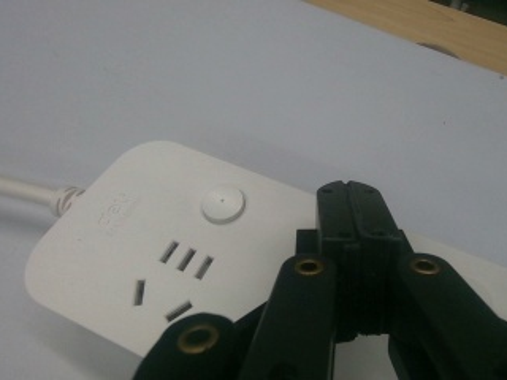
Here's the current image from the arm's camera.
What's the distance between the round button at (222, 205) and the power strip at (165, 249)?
around 2.2cm

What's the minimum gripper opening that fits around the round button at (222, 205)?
around 1.4cm

